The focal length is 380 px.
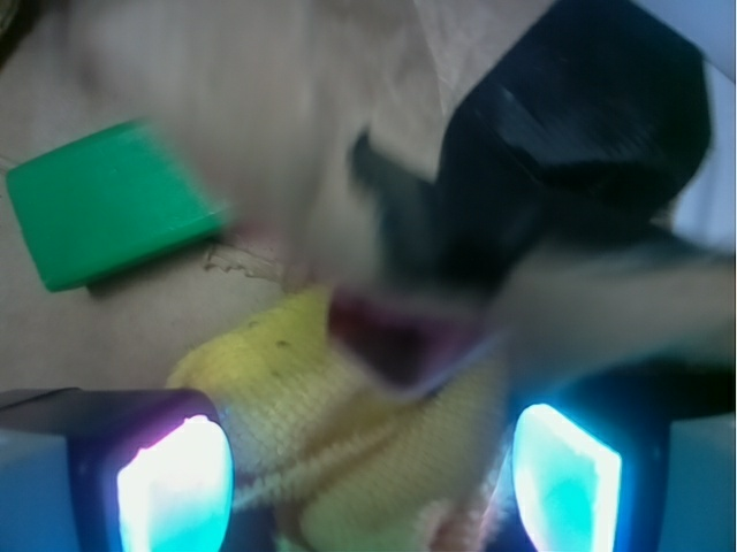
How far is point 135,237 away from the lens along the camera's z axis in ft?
0.27

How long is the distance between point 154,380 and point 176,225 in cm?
4.1

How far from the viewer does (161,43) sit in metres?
0.09

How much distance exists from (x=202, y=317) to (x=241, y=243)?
2.2cm

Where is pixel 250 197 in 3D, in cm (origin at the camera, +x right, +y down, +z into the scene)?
(-2.5, -2.1, 9.6)

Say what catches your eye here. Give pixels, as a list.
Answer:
- yellow cloth (344, 460)

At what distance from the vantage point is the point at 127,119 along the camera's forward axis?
0.09m

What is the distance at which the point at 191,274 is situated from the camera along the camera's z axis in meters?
0.10

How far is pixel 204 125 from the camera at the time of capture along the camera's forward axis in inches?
3.73

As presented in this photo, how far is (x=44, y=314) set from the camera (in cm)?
9.1

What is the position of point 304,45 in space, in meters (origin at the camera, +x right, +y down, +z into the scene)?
(-0.012, -0.062, 0.096)

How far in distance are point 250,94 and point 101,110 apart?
0.04m

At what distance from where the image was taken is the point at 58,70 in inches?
3.55

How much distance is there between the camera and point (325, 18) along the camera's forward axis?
3.77 inches

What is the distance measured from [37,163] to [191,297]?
4.5cm
